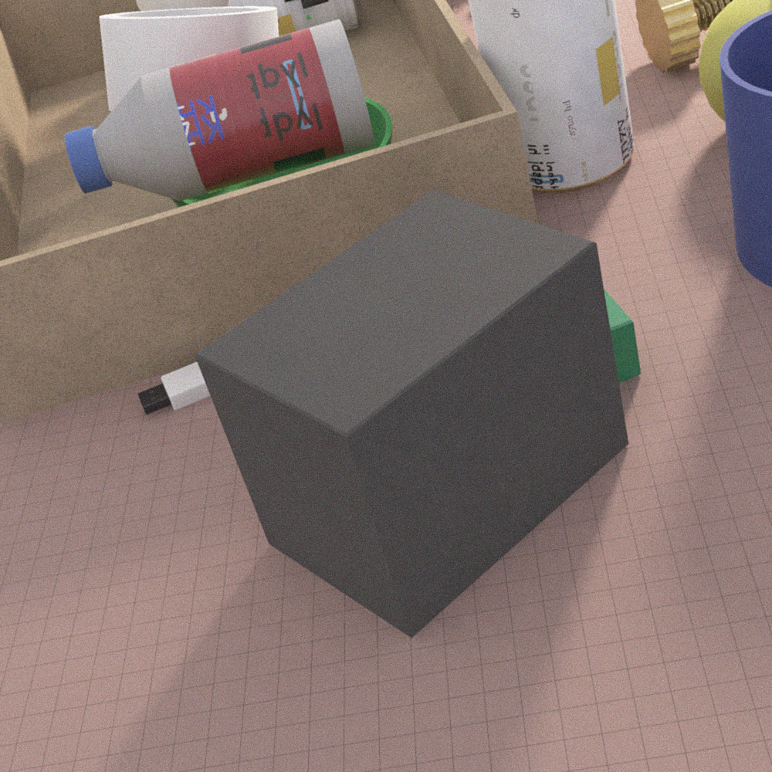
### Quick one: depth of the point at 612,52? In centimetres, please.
62.3 cm

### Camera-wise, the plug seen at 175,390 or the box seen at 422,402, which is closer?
The box

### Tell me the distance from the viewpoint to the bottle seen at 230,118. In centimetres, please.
62.2 cm

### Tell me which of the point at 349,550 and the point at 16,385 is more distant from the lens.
The point at 16,385

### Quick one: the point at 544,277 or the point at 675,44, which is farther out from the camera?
The point at 675,44

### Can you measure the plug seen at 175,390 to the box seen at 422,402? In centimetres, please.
19.6 cm

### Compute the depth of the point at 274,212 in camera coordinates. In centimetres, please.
57.6 cm

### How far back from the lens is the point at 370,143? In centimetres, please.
64.9 cm

